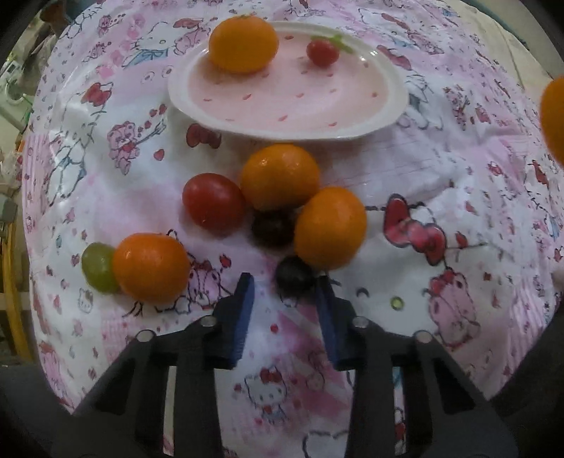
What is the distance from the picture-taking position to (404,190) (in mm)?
135

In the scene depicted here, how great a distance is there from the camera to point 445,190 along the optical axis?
134 millimetres

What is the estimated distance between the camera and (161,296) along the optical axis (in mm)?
93

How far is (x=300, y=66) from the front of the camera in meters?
0.168

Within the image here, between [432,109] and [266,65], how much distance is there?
0.166 meters

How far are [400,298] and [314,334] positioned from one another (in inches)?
2.26

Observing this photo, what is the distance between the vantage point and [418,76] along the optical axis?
0.164 metres

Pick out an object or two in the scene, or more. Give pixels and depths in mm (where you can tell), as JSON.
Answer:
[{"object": "pink white-rimmed plate", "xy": [395, 106], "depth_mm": 129}, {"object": "red cherry tomato", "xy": [213, 203], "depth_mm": 111}, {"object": "green grape", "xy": [97, 268]}, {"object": "pink cartoon-print cloth", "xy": [458, 169], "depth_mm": 141}]

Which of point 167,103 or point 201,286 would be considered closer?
point 201,286

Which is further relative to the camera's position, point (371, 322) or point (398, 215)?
point (398, 215)

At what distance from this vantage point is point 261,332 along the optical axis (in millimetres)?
108

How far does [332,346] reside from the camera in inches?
2.89

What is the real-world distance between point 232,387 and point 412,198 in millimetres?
166

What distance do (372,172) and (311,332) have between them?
0.110 m

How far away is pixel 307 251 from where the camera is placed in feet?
0.345

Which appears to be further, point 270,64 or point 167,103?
point 270,64

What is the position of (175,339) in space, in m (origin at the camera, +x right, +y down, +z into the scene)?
(-0.042, 0.044, 0.069)

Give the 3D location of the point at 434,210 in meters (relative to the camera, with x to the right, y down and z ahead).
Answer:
(0.110, -0.011, 0.130)
